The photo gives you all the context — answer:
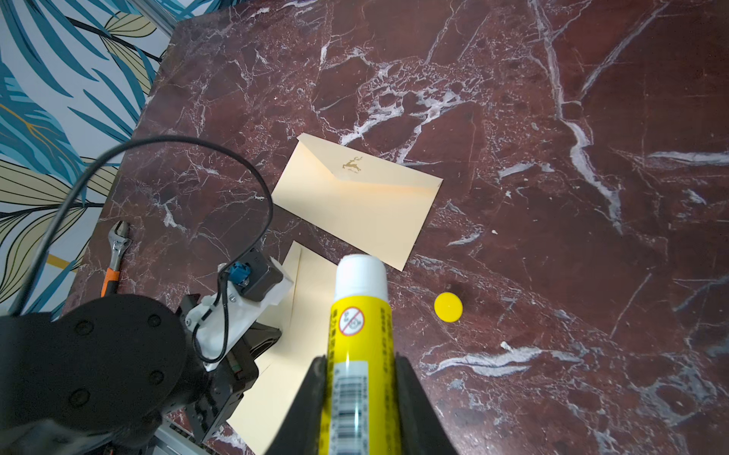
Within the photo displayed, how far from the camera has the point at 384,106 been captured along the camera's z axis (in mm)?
351

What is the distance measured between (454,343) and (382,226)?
138 millimetres

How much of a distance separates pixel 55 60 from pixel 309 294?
2.232 ft

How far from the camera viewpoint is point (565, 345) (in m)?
0.222

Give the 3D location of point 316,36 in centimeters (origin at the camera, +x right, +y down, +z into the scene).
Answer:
(-7.2, -29.8, 43.5)

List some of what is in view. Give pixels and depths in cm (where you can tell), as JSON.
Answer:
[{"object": "blue connector", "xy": [238, 271], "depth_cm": 19.6}, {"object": "thin black cable", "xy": [169, 138]}]

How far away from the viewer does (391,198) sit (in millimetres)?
313

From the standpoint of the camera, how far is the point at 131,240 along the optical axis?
47.7 cm

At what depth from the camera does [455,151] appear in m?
0.299

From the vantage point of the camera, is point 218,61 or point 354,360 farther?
point 218,61

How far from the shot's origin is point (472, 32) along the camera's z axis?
0.330m

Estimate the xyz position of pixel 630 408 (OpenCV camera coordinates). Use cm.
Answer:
(21.2, 13.4, 19.9)

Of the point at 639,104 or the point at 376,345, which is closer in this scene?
the point at 376,345

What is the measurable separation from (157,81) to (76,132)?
0.190 m

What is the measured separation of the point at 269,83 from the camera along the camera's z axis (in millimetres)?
450

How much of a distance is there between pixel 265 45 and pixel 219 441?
587 millimetres

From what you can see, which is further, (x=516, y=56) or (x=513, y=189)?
(x=516, y=56)

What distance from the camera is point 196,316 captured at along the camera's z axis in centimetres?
21.7
